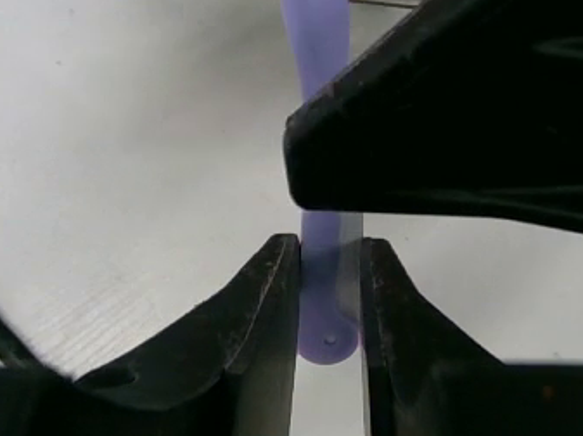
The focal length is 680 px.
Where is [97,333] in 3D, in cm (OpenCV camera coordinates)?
(-11.0, 6.5, 40.3)

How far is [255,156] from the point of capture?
453 mm

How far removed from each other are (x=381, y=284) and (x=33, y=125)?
0.37 meters

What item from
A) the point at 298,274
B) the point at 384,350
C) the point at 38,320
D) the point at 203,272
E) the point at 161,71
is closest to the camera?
the point at 384,350

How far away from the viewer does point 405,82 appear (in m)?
0.07

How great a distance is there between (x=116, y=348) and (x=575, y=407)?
393 millimetres

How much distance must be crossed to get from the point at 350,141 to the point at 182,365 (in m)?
0.03

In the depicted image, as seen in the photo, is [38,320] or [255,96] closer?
[38,320]

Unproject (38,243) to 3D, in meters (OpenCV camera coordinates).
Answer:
(-0.147, 0.014, 0.411)

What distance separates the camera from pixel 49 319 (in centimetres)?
40.0

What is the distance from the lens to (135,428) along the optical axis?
0.05 metres

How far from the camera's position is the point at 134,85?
0.45 meters

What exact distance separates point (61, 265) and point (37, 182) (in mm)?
54

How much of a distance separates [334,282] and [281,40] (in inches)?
14.49

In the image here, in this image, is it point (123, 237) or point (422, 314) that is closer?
point (422, 314)

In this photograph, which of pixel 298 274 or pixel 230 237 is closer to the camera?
pixel 298 274

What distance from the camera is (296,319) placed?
0.441 feet

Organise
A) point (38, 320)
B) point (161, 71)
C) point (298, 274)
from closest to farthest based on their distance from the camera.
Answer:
1. point (298, 274)
2. point (38, 320)
3. point (161, 71)

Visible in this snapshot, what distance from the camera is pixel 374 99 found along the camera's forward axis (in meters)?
0.08

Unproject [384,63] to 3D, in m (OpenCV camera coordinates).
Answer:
(0.011, -0.017, 0.075)

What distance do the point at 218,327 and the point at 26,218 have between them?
1.151 feet

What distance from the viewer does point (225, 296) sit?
10.8cm

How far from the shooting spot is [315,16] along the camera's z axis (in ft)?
0.37
